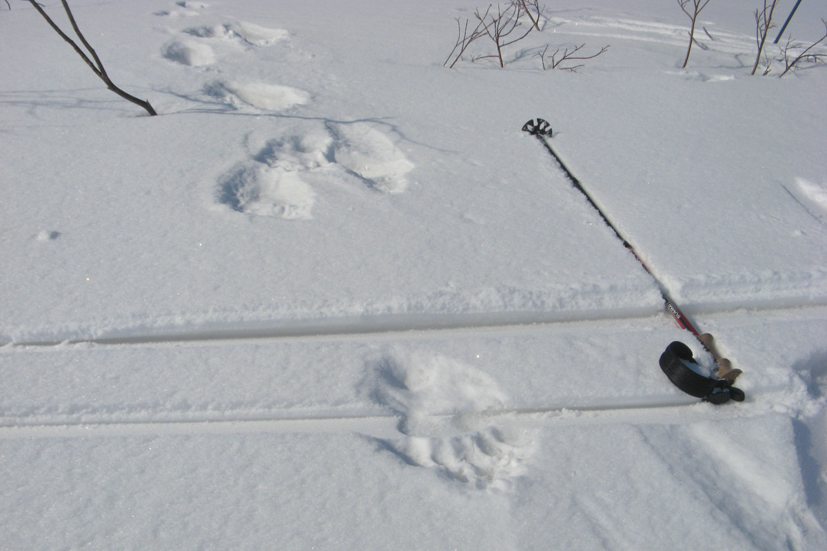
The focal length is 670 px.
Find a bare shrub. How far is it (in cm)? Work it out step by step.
Location: (567, 57)
Opposite edges: (542, 60), (608, 49)
Size in the image = √((608 − 542)² + (60 − 49)²) = 67 px
Real size ≈ 26.5 cm
Depth = focal length × real size / size in the image = 670 × 26.5 / 67 = 265.0 cm
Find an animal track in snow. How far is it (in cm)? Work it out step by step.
Location: (309, 158)
Opposite edges: (218, 191), (397, 149)
Size in the image = √((397 − 218)² + (191 − 149)²) = 184 px
Real size ≈ 52.2 cm
Depth = focal length × real size / size in the image = 670 × 52.2 / 184 = 190.1 cm
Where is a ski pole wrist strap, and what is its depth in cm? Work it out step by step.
Location: (694, 379)
Opposite edges: (661, 355), (743, 401)
Size in the image = √((743 − 661)² + (401 − 355)²) = 94 px
Real size ≈ 18.4 cm
Depth = focal length × real size / size in the image = 670 × 18.4 / 94 = 131.1 cm
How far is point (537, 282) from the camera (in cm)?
151.6
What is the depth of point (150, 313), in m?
1.416
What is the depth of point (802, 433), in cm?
127.6
